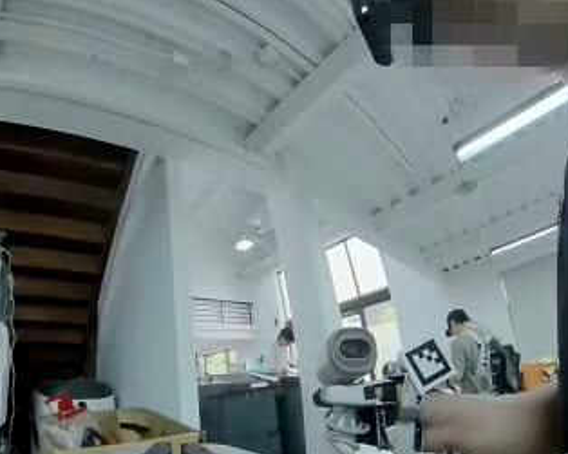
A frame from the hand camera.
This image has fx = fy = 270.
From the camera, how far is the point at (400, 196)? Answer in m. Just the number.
3.200
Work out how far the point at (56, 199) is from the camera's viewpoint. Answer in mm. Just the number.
1390
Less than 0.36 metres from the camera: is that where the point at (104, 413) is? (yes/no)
no
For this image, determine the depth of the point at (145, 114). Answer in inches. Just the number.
53.1
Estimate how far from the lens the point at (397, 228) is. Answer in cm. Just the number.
372.1
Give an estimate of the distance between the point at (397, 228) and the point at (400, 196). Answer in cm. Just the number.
64.7
